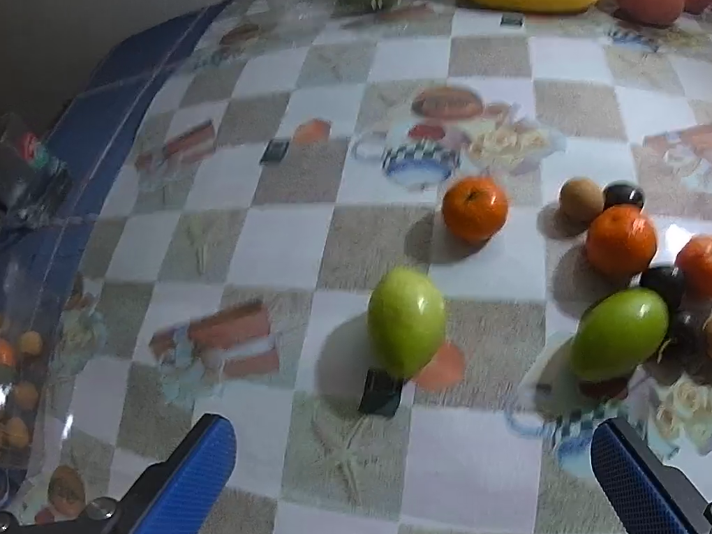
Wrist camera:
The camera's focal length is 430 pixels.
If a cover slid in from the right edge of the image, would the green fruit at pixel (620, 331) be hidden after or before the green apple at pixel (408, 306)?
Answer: before
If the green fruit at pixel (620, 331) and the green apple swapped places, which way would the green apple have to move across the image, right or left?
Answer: right
